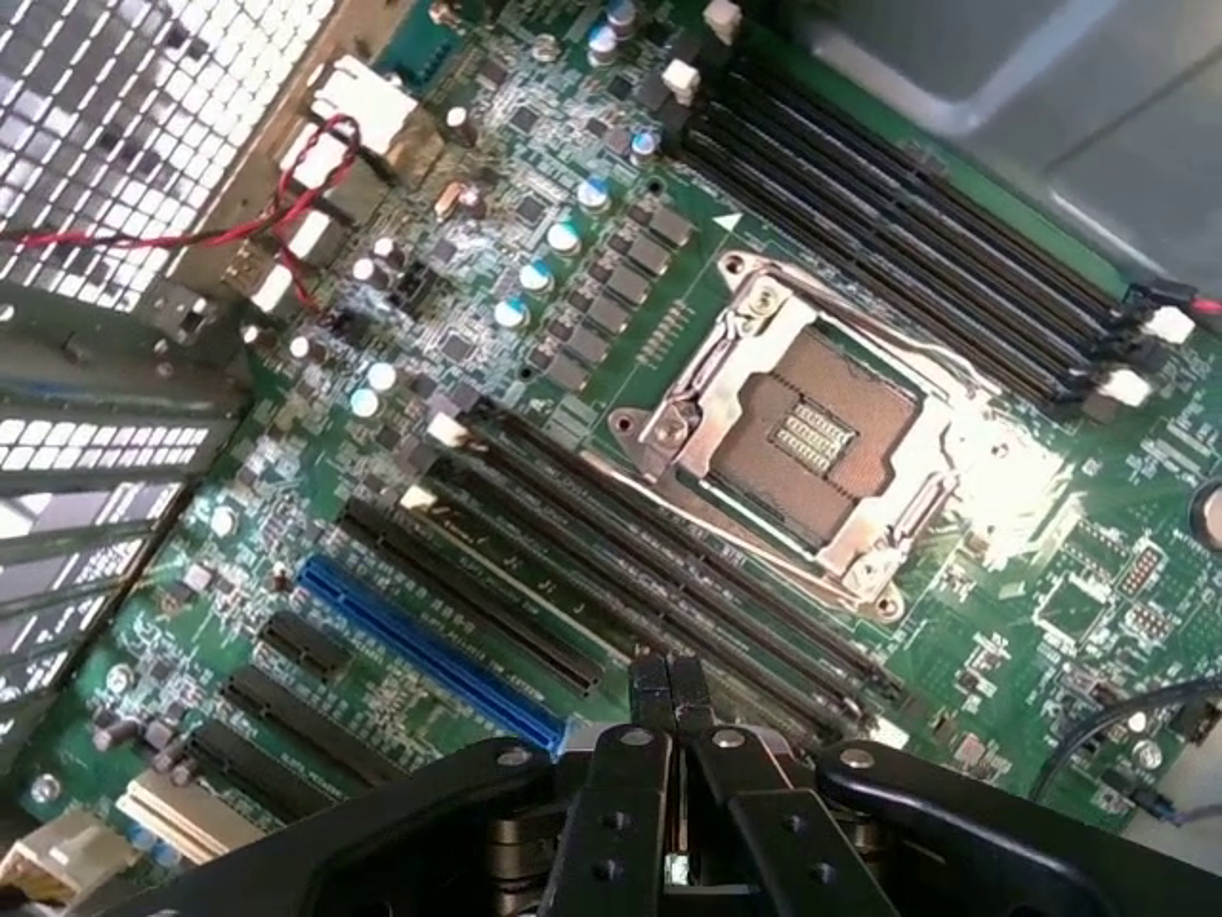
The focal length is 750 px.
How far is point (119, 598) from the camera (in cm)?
22.5
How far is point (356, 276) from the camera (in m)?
0.21
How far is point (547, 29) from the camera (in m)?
0.22
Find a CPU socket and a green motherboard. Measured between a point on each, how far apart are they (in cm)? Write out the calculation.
CPU socket: at (821, 430), depth ~ 21.8 cm
Green motherboard: at (1072, 606), depth ~ 21.7 cm
Gap in the image plane ~ 8.9 cm
Depth gap = 21.8 - 21.7 = 0.1 cm
Total distance = sqrt(gap in the image plane**2 + depth gap**2) = sqrt(8.9**2 + 0.1**2) = 8.9 cm
